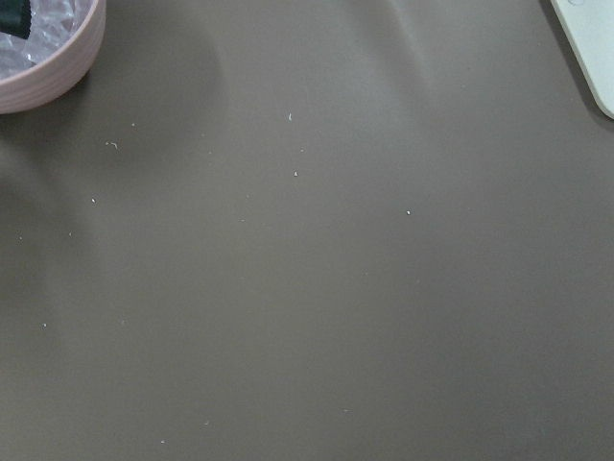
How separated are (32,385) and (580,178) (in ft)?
1.788

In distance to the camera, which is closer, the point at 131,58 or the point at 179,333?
the point at 179,333

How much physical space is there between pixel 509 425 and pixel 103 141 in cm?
44.3

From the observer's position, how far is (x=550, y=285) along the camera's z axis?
0.430 meters

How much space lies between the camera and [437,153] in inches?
17.70

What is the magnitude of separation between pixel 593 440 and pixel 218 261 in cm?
37.2

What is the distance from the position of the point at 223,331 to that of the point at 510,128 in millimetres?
357

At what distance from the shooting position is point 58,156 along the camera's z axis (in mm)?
397

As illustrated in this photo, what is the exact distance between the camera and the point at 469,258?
0.426m

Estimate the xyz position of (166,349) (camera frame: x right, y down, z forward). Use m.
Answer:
(-0.117, 0.096, 0.369)

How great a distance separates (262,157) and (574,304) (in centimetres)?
33.1

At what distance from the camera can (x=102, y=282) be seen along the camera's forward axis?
0.375 metres

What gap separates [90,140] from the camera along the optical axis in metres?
0.404

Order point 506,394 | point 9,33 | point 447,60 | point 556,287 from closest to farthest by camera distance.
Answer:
point 9,33 → point 506,394 → point 556,287 → point 447,60

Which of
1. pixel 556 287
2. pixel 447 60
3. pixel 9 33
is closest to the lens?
pixel 9 33

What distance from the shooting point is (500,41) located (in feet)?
1.629

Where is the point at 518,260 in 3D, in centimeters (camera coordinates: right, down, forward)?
(20.4, 2.7, 43.2)

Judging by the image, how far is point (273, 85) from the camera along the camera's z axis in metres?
0.443

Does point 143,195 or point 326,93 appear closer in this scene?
point 143,195

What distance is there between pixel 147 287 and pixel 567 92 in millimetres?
482

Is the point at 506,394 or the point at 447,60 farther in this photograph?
the point at 447,60

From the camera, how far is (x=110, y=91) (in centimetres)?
41.9

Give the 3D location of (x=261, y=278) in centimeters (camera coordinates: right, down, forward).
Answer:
(-4.1, 4.0, 39.4)
